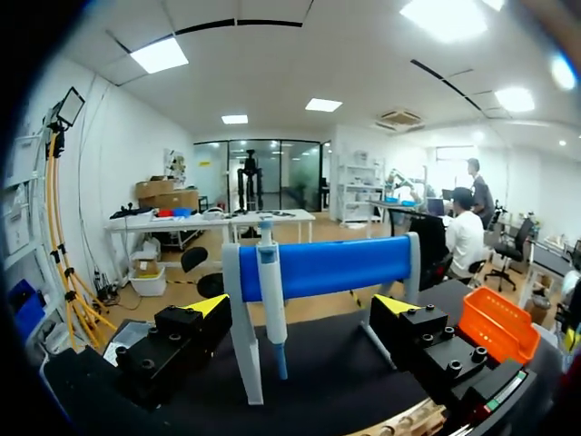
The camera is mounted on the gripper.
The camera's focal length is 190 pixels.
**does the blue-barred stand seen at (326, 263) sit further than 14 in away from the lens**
No.

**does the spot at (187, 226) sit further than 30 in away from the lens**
Yes.

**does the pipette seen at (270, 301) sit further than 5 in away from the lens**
Yes.

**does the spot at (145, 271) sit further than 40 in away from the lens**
Yes.

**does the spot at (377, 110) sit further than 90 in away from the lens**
Yes.

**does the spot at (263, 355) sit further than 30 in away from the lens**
No.

